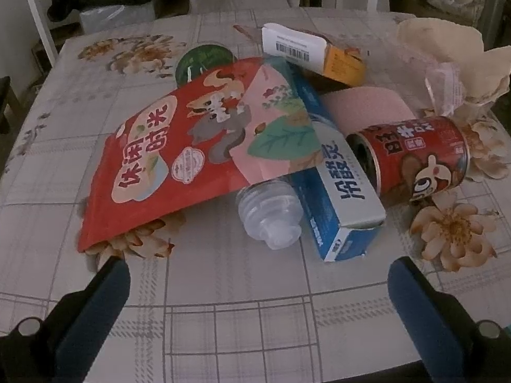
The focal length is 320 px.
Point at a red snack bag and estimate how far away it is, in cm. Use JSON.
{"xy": [172, 157], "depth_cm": 22.2}
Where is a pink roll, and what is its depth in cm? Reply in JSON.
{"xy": [365, 102], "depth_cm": 29.9}
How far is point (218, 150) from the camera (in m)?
0.206
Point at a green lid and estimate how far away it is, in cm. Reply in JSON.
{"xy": [203, 61], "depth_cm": 29.4}
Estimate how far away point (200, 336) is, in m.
0.187
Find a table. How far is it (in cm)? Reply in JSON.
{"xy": [203, 323], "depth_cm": 19.3}
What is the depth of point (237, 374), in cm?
17.1
